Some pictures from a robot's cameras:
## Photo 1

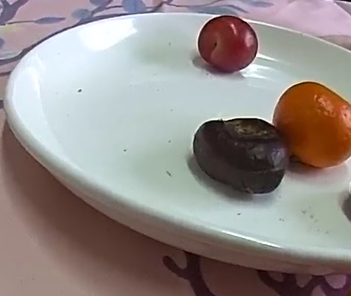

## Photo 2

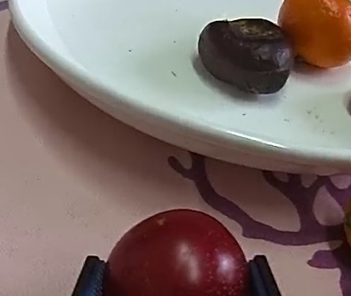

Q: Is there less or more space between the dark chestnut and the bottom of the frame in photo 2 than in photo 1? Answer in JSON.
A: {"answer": "more"}
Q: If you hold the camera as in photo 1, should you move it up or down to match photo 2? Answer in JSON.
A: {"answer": "down"}
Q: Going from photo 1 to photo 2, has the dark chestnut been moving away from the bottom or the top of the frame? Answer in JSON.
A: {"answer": "the bottom"}
